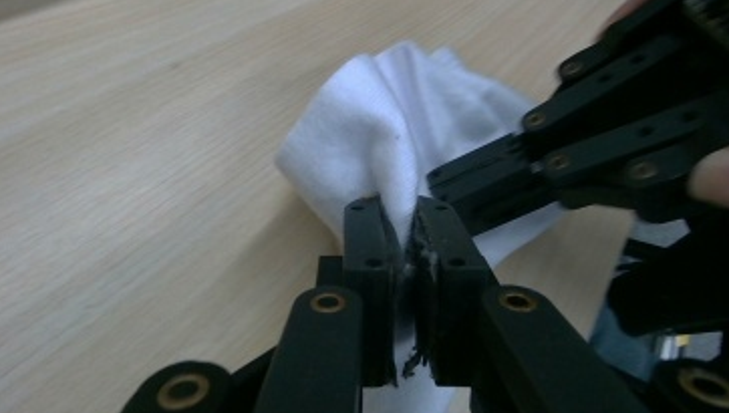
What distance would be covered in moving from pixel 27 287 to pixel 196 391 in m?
0.08

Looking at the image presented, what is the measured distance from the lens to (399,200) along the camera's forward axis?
4.20 inches

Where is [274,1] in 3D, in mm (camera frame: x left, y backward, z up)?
(37, -179, 85)

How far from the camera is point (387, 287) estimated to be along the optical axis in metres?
0.08

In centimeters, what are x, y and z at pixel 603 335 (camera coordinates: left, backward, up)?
(-14.5, -26.7, -7.9)

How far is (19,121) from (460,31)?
20.0 centimetres

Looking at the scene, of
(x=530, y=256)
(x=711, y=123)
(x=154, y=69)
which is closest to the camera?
(x=711, y=123)

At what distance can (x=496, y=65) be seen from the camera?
0.785 ft

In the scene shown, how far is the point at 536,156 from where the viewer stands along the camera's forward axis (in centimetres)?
14.4

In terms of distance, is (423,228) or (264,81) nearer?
(423,228)

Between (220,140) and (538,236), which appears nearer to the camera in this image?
(220,140)

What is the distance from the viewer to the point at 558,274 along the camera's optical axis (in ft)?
0.66

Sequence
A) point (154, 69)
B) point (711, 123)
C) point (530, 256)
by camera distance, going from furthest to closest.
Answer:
point (530, 256) → point (154, 69) → point (711, 123)

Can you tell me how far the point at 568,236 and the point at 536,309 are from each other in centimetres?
16.6

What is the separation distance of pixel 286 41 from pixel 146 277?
0.11 m

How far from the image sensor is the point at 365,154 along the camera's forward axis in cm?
11.6

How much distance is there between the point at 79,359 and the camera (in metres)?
0.11

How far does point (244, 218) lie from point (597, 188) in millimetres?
107

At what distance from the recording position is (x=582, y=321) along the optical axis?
198mm

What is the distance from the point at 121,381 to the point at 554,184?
13.0cm

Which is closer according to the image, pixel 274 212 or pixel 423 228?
pixel 423 228

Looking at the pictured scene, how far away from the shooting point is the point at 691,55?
0.414ft

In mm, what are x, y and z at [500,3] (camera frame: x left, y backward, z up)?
(-83, -266, 125)
